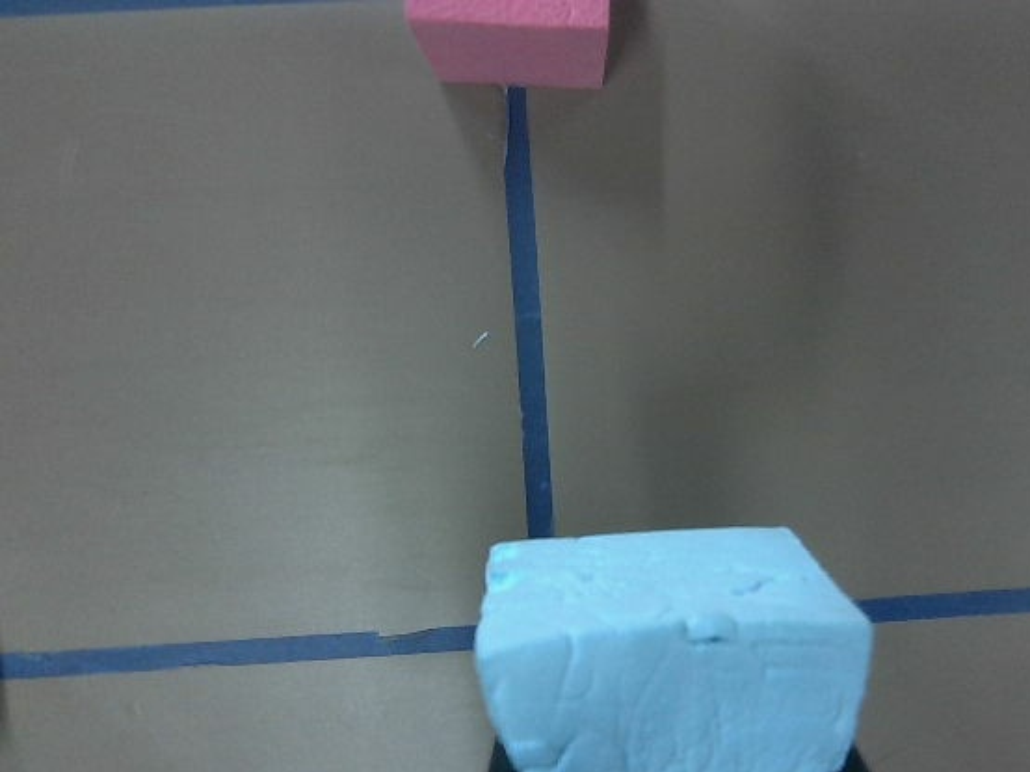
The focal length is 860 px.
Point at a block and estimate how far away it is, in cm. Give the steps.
Pixel: (675, 674)
Edge pixels: (489, 710), (858, 710)
Span in pixels = 858 − 489 = 369 px
Actual span ≈ 6.0 cm
Distance from the camera = focal length × actual span ÷ span in pixels = 860 × 6.0 ÷ 369 = 14.0 cm
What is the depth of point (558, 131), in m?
0.322
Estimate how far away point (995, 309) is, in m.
0.338
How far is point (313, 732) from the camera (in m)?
0.347
